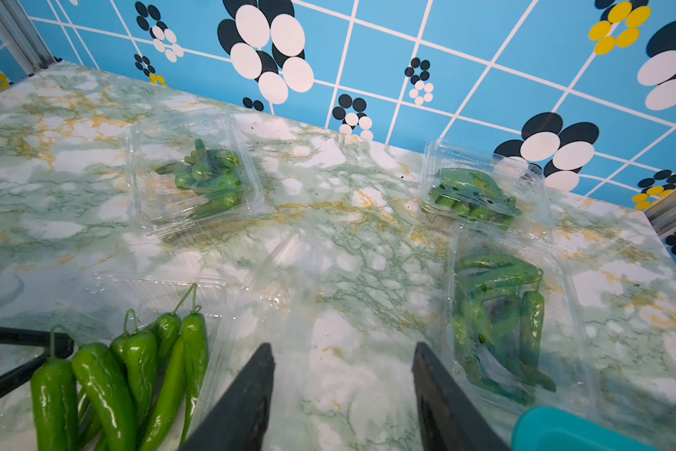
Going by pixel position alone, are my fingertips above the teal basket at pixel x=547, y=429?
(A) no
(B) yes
B
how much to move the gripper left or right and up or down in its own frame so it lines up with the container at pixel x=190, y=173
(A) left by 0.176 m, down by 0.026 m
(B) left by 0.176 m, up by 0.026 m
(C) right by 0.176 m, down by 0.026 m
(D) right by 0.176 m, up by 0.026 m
A
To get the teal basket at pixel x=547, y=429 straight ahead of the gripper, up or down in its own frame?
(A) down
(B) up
A
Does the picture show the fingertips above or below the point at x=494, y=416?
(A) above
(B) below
A
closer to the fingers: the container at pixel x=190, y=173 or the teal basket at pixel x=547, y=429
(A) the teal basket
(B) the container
A
